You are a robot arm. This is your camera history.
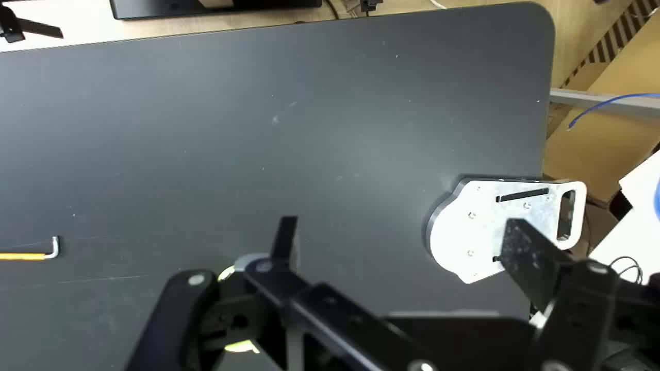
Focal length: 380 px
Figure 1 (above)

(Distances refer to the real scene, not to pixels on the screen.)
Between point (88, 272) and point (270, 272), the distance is twenty-two inches.
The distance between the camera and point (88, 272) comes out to twenty-two inches.
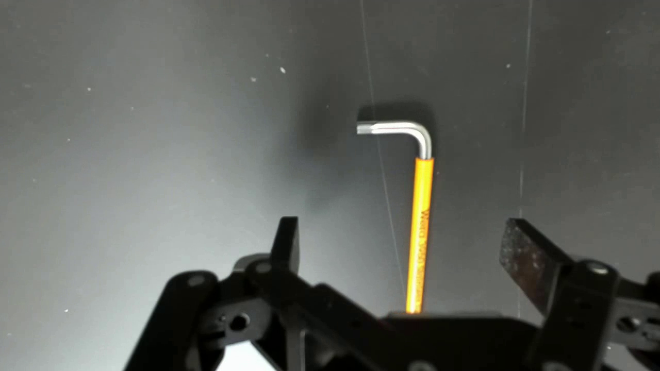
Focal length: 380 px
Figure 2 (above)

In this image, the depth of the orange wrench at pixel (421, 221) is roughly seven inches.
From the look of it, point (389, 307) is eight inches from the camera.
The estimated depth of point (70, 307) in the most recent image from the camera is eight inches.
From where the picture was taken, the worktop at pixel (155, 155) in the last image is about seven inches away.
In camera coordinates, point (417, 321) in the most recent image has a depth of four inches.
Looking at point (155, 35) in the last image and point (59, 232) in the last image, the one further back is point (59, 232) in the last image.
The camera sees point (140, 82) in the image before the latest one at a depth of nineteen inches.
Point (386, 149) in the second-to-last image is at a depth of twenty-three inches.
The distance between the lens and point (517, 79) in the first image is twenty-three inches.
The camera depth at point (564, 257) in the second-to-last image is five inches.
